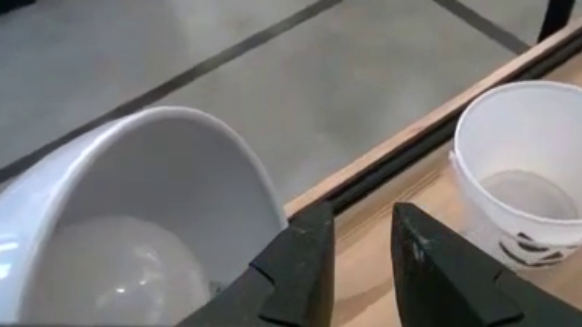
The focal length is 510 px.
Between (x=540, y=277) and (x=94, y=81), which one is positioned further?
(x=94, y=81)

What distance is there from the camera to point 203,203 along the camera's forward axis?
0.641 feet

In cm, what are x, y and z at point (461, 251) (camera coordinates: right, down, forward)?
(2.7, 1.4, 7.9)

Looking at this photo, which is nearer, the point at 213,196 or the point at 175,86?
the point at 213,196

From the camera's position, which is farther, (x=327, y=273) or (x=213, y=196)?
(x=213, y=196)

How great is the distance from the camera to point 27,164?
1.944 m

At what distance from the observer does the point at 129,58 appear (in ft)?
7.311

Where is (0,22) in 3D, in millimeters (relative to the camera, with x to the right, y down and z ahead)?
(-1468, -716, 2592)

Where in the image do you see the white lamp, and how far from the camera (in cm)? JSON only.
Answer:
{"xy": [115, 245], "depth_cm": 15.4}

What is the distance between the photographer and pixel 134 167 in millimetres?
159

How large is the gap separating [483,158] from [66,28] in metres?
2.437

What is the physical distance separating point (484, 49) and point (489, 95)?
1606mm

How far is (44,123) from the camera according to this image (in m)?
2.065

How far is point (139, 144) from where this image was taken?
0.150 meters

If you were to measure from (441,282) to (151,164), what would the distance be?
0.373ft

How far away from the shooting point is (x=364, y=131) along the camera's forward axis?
1.740m

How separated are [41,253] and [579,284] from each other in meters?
0.463

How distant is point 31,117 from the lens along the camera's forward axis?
6.907 ft
